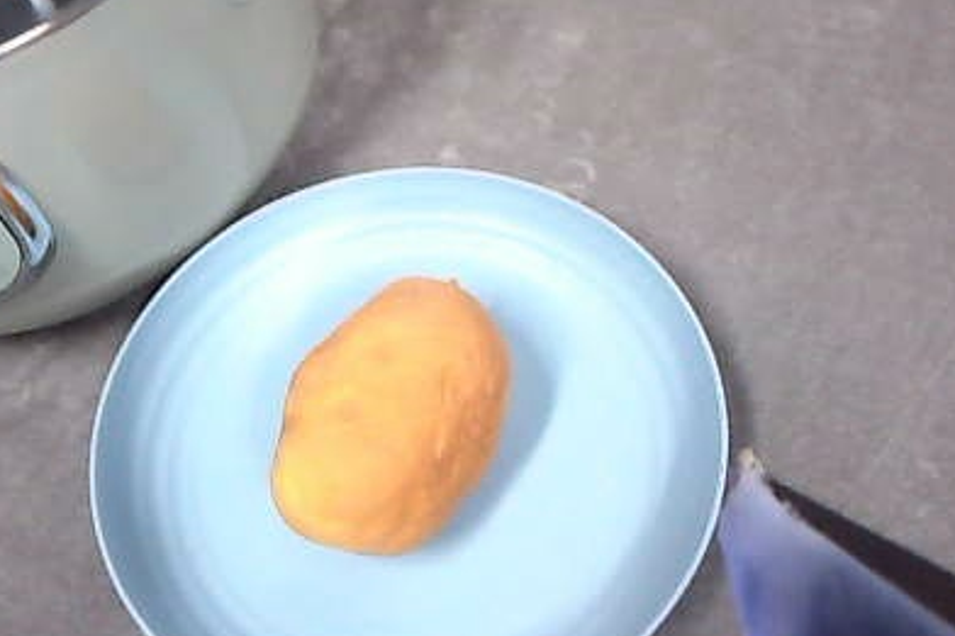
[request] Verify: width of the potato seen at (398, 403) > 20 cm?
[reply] no
